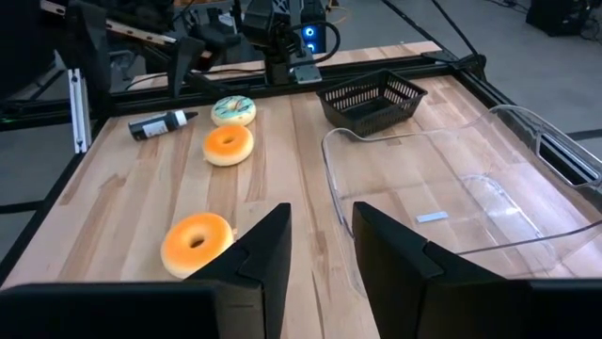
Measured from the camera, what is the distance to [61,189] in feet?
1.550

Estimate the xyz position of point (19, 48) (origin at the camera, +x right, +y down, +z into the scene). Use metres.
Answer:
(-2.346, -0.993, 2.539)

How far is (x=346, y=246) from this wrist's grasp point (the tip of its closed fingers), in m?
0.269

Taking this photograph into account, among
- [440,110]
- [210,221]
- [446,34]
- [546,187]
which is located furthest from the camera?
[446,34]

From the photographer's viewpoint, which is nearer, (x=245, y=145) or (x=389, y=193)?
(x=389, y=193)

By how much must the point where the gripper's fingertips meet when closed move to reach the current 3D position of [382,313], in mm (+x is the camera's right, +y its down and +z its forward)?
(11, 20, -29)

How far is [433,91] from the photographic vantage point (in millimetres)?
602

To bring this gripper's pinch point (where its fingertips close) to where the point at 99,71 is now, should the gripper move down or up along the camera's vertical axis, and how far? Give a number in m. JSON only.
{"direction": "up", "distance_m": 0.112}

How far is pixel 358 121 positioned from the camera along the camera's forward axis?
479mm

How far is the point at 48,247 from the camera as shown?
393 millimetres

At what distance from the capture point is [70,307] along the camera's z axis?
1.39 inches

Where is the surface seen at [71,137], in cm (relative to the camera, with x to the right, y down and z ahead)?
(-42.8, -5.6, 57.0)

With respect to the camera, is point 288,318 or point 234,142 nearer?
point 288,318

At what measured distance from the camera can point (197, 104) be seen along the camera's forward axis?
2.058ft

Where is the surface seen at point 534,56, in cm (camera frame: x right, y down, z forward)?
(188.2, -89.3, 243.1)

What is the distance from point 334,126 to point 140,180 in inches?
12.90

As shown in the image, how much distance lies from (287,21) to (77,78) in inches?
15.52

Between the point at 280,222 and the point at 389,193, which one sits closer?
the point at 280,222

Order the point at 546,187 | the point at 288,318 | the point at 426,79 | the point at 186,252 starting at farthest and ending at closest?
the point at 426,79 → the point at 546,187 → the point at 186,252 → the point at 288,318

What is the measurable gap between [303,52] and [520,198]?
17.95 inches

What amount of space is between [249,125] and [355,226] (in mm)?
488

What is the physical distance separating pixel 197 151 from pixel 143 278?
231 millimetres

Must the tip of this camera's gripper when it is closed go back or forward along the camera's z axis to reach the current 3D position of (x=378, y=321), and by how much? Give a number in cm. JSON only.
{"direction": "back", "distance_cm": 2.5}

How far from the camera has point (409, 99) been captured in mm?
500

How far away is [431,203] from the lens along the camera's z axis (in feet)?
1.308

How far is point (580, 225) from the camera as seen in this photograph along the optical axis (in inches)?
14.05

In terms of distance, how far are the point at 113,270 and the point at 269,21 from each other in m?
0.436
